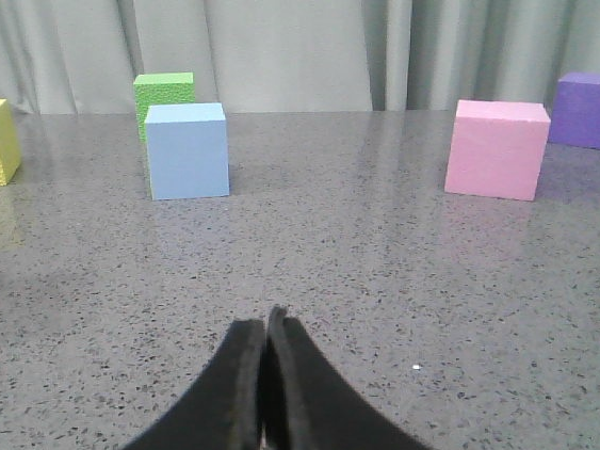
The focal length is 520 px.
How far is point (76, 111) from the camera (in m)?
0.68
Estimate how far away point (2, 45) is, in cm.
65.5
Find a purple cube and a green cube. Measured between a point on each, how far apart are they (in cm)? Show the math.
Purple cube: at (577, 125), depth ≈ 50.3 cm
Green cube: at (158, 87), depth ≈ 53.1 cm
Offset in the image plane ≈ 40.8 cm
Depth offset = 53.1 - 50.3 = 2.8 cm
Total distance = √(offset in the image plane² + depth offset²) = √(40.8² + 2.8²) = 40.9 cm
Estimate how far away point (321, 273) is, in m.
0.30
